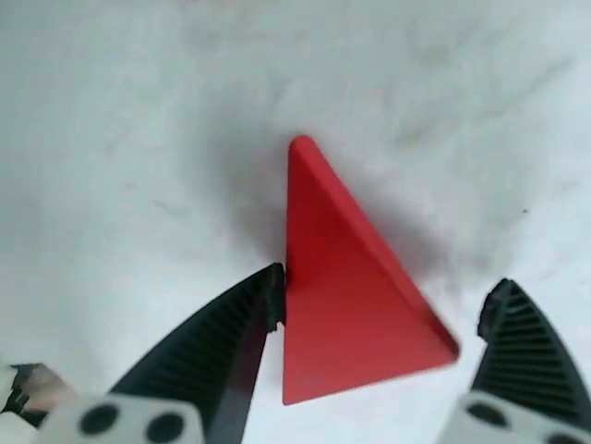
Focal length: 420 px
depth reading for point (x=79, y=80) ... 108 mm
camera proximity point (x=306, y=18) vs point (x=578, y=416) ... point (x=578, y=416)
range to the red triangle @ (x=350, y=292) ... 121 mm
more distant: point (x=274, y=177) or point (x=442, y=376) ... point (x=442, y=376)
